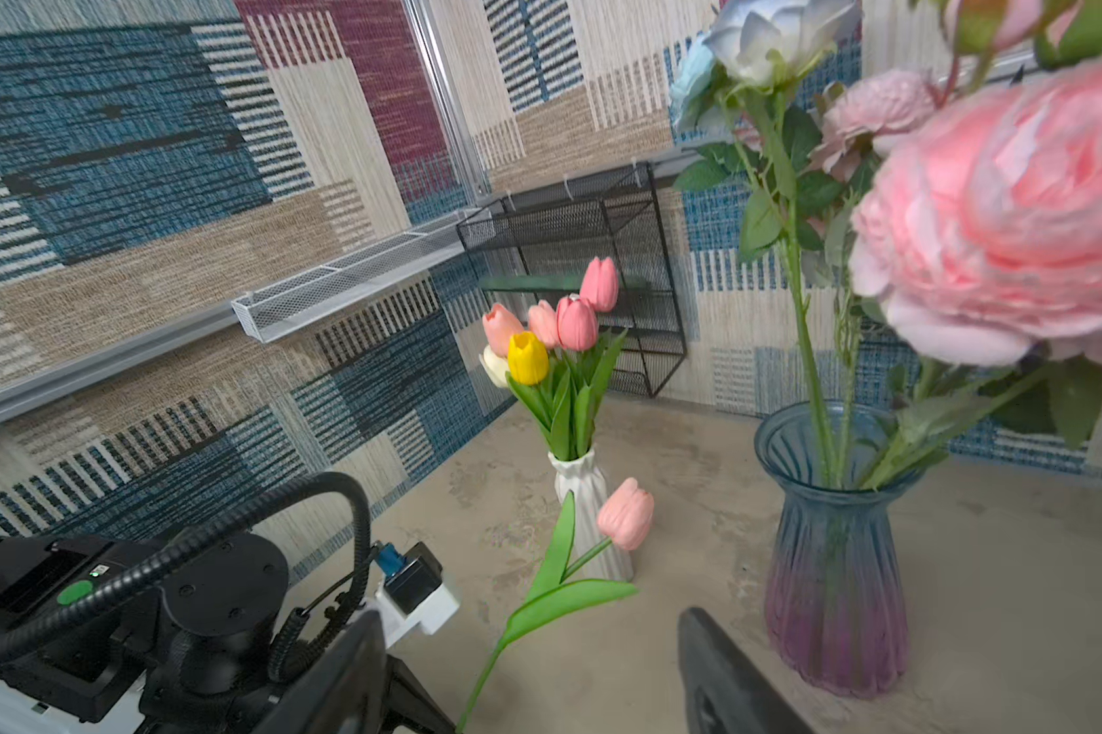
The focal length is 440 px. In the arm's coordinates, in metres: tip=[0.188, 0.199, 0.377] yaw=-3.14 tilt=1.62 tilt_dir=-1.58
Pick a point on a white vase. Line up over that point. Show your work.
White vase: pixel (581, 467)
Going straight down, the gripper lands: below the picture
Gap right in the picture: about -0.001 m
Gap up in the picture: about 0.315 m
Picture right, in the arm's axes = (cos(yaw), sin(yaw)) = (cos(-3.14), sin(-3.14)) = (-1.000, -0.002)
Picture up, in the arm's axes = (-sin(yaw), cos(yaw)) = (0.002, -1.000)
Move = gap right * picture right + gap up * picture up = -0.001 * (-1.000, -0.002) + 0.315 * (0.002, -1.000) = (0.002, -0.315) m
Goal = tip + move = (0.188, 0.199) + (0.002, -0.315) = (0.190, -0.116) m
Distance to move = sqrt(0.002^2 + (-0.315)^2) = 0.315 m
Lined up already (within 0.02 m)? 0.315 >= 0.02, so no
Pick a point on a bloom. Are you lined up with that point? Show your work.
Bloom: pixel (1013, 227)
Going straight down, the gripper lands: below the picture
Gap right in the picture: about 0.132 m
Gap up in the picture: about 0.047 m
Picture right, in the arm's axes = (cos(yaw), sin(yaw)) = (cos(-3.14), sin(-3.14)) = (-1.000, -0.002)
Picture up, in the arm's axes = (-sin(yaw), cos(yaw)) = (0.002, -1.000)
Move = gap right * picture right + gap up * picture up = 0.132 * (-1.000, -0.002) + 0.047 * (0.002, -1.000) = (-0.132, -0.047) m
Goal = tip + move = (0.188, 0.199) + (-0.132, -0.047) = (0.056, 0.152) m
Distance to move = sqrt((-0.132)^2 + (-0.047)^2) = 0.140 m
Lined up (within 0.02 m)? 0.140 >= 0.02, so no
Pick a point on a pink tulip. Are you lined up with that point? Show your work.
Pink tulip: pixel (625, 519)
Going straight down, the gripper lands: below the picture
Gap right in the picture: about 0.027 m
Gap up in the picture: about 0.211 m
Picture right, in the arm's axes = (cos(yaw), sin(yaw)) = (cos(-3.14), sin(-3.14)) = (-1.000, -0.002)
Picture up, in the arm's axes = (-sin(yaw), cos(yaw)) = (0.002, -1.000)
Move = gap right * picture right + gap up * picture up = 0.027 * (-1.000, -0.002) + 0.211 * (0.002, -1.000) = (-0.027, -0.211) m
Goal = tip + move = (0.188, 0.199) + (-0.027, -0.211) = (0.161, -0.012) m
Distance to move = sqrt((-0.027)^2 + (-0.211)^2) = 0.213 m
Lined up (within 0.02 m)? 0.213 >= 0.02, so no
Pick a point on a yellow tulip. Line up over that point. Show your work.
Yellow tulip: pixel (529, 355)
Going straight down, the gripper lands: below the picture
Gap right in the picture: about -0.016 m
Gap up in the picture: about 0.275 m
Picture right, in the arm's axes = (cos(yaw), sin(yaw)) = (cos(-3.14), sin(-3.14)) = (-1.000, -0.002)
Picture up, in the arm's axes = (-sin(yaw), cos(yaw)) = (0.002, -1.000)
Move = gap right * picture right + gap up * picture up = -0.016 * (-1.000, -0.002) + 0.275 * (0.002, -1.000) = (0.017, -0.275) m
Goal = tip + move = (0.188, 0.199) + (0.017, -0.275) = (0.205, -0.076) m
Distance to move = sqrt(0.017^2 + (-0.275)^2) = 0.276 m
Lined up already (within 0.02 m)? 0.276 >= 0.02, so no
